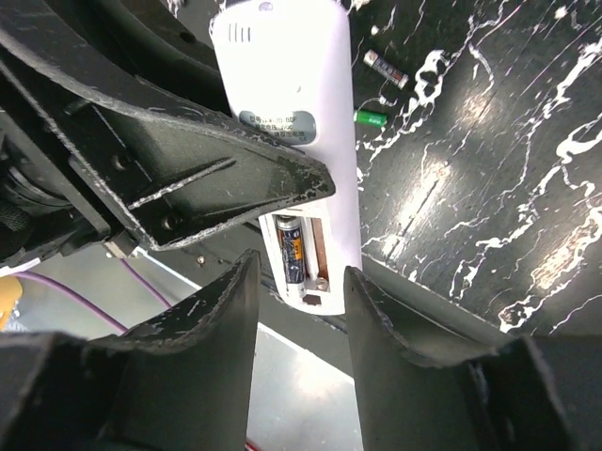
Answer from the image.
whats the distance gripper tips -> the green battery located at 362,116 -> approx. 23 cm
